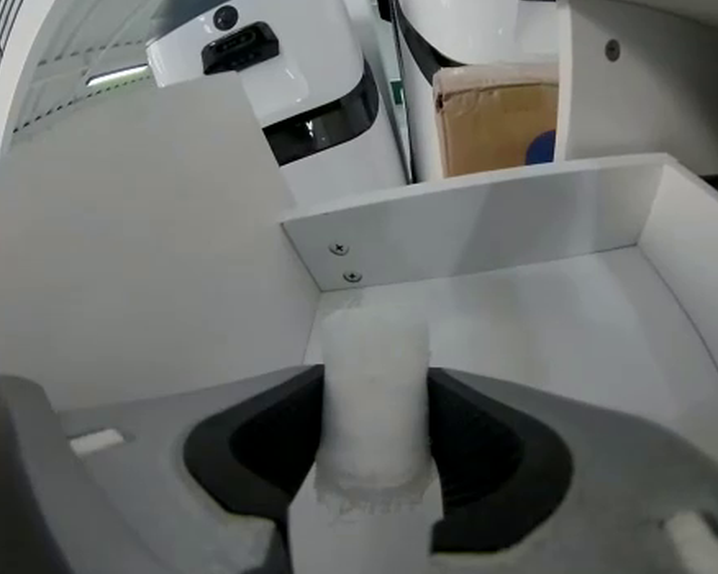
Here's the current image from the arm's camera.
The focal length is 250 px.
Between the point at (418, 387) and the point at (468, 189), what's the distance? [cm] Round it. approx. 12 centimeters
At which pixel can you see a small white cylinder, and how far away, in cm? (371, 333), 9 centimeters
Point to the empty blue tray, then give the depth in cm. I don't see any empty blue tray in this image.
Estimate the distance from the camera to the point at (305, 76). [cm] Round it. approx. 40 centimeters
